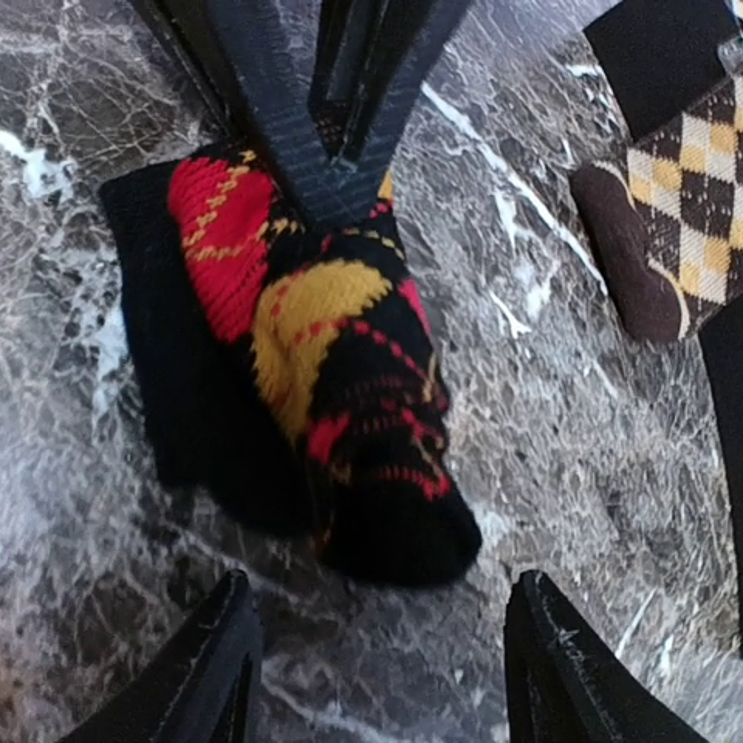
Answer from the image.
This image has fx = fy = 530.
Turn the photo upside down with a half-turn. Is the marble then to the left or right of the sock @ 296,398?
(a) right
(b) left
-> (a)
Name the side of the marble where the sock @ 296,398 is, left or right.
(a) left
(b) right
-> (b)
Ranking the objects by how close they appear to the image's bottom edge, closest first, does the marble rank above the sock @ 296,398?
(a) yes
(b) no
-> (a)
